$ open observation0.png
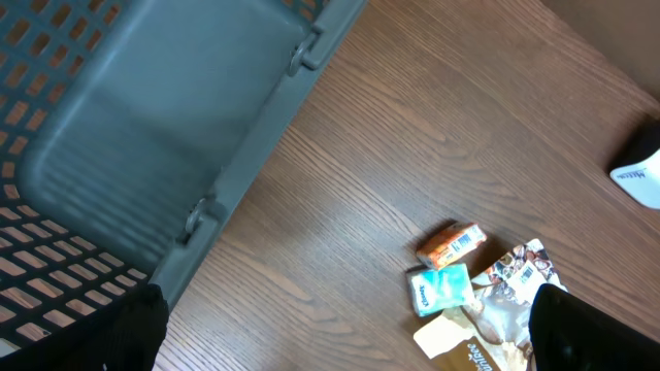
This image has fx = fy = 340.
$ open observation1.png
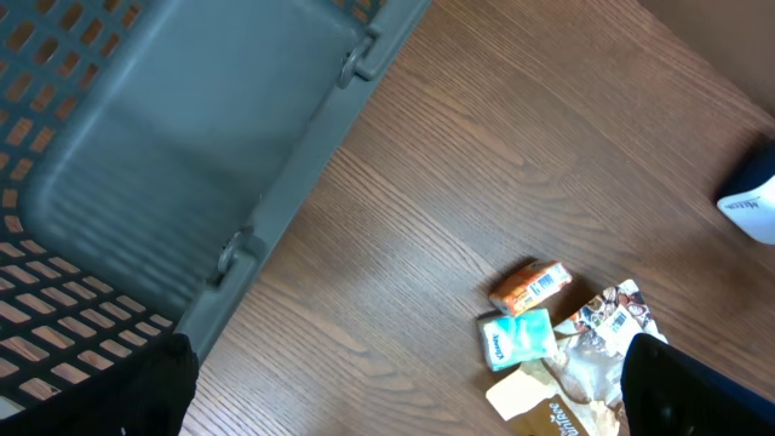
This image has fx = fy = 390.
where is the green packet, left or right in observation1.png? Right
